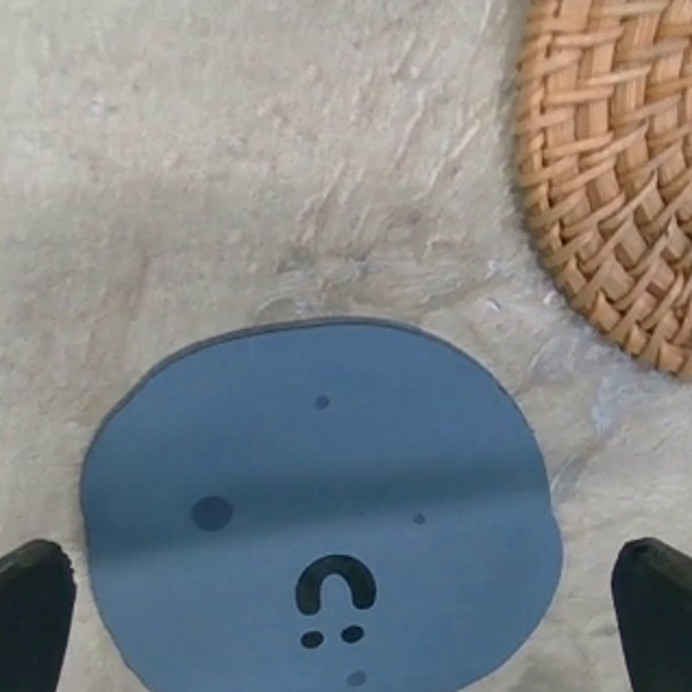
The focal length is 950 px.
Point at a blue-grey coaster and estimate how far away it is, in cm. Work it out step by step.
Pixel: (318, 505)
Opposite edges: (87, 551), (547, 496)
Apparent span = √((547 − 87)² + (551 − 496)²) = 463 px
True span ≈ 8.0 cm
Distance from the camera = focal length × true span / apparent span = 950 × 8.0 / 463 = 16.4 cm
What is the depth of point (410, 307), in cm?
14.9
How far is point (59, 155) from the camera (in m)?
0.129
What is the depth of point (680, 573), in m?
0.127
